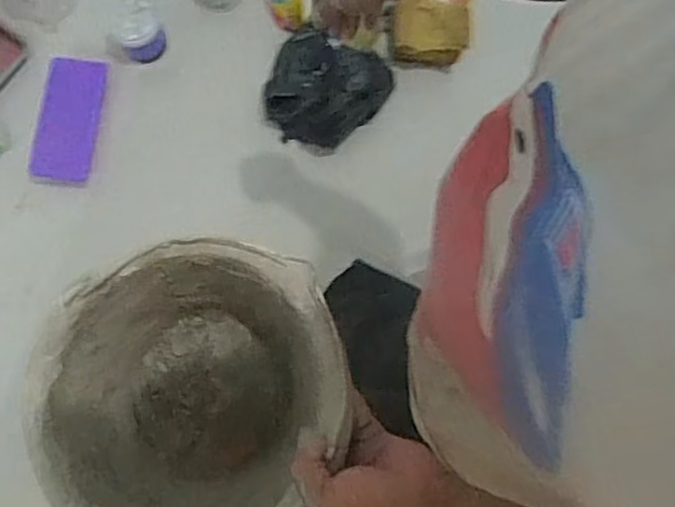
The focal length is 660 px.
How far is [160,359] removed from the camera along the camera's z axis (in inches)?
25.82

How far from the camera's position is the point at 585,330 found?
26.2cm

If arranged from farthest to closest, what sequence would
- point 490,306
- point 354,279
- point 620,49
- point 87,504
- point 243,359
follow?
point 354,279
point 243,359
point 87,504
point 490,306
point 620,49

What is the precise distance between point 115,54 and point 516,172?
4.151ft

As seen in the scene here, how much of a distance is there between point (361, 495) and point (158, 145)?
3.984 ft

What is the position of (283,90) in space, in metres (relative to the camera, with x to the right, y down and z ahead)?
(-0.116, -0.347, 1.392)

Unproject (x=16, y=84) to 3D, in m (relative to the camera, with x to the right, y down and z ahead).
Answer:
(-0.740, -0.388, 1.454)

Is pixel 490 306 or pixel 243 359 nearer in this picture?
pixel 490 306

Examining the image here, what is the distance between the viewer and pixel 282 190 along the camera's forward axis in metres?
1.40

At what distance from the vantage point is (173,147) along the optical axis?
1540 mm

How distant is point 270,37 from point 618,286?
1.42 metres

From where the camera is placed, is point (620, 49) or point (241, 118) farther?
point (241, 118)

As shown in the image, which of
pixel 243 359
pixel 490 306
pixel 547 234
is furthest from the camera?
pixel 243 359

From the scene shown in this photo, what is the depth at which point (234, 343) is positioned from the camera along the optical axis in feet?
2.16

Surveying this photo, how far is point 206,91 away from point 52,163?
0.39 metres

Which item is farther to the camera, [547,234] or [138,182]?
[138,182]

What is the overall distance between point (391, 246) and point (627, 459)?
3.961 ft

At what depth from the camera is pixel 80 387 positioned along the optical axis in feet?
1.81

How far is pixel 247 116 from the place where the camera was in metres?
1.61

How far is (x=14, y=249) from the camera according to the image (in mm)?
1422

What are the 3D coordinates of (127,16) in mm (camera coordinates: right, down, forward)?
(-451, -507, 1370)

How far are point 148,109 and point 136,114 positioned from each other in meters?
0.03

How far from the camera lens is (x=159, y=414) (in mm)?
648
